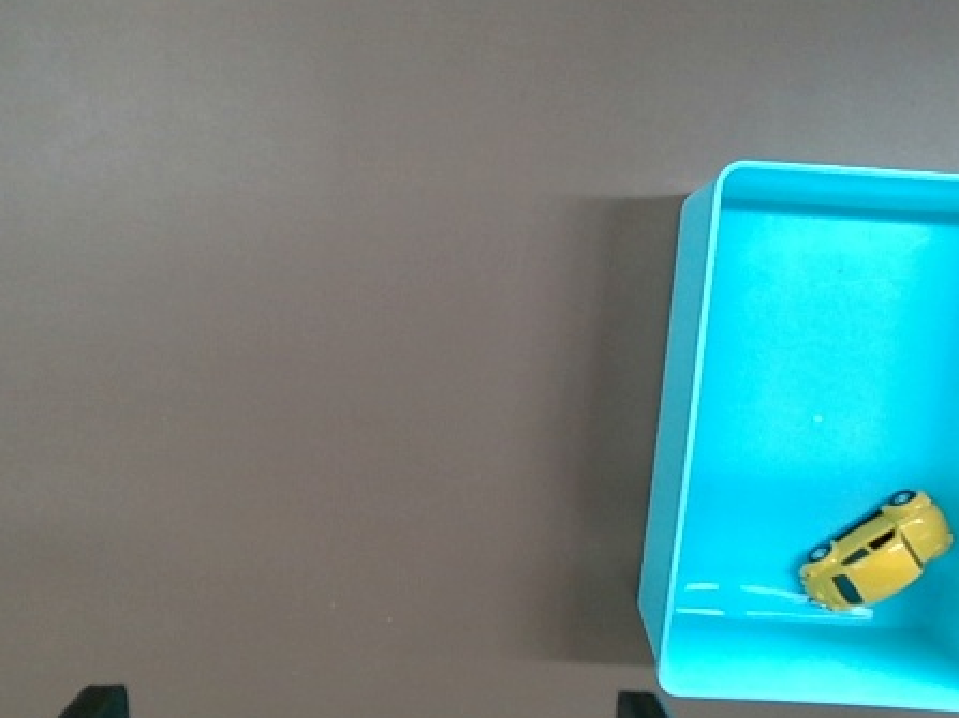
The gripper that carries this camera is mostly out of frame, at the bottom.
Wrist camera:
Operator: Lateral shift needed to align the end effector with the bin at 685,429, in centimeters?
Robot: 16 cm right
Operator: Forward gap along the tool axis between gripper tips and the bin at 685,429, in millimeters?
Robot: 331 mm
